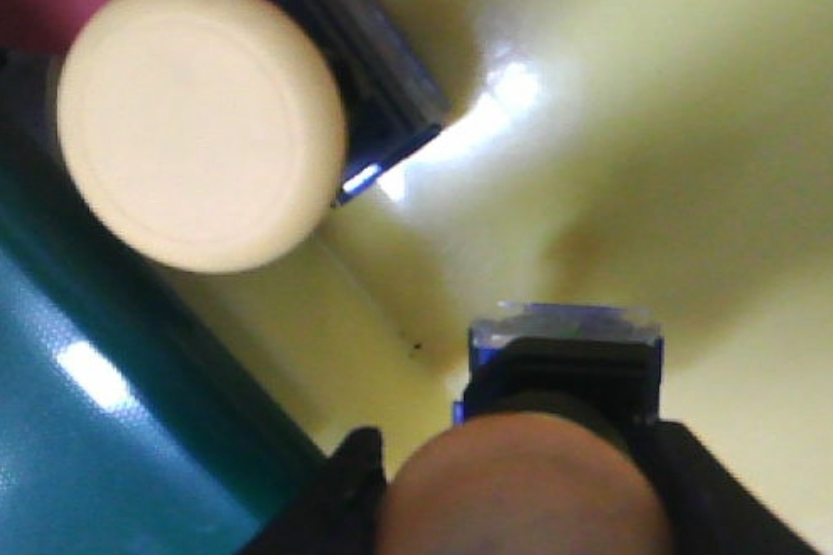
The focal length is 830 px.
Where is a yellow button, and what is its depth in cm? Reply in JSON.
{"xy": [203, 132], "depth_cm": 11.4}
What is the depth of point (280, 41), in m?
0.111
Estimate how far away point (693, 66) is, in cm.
18.0
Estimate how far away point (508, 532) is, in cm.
9.0
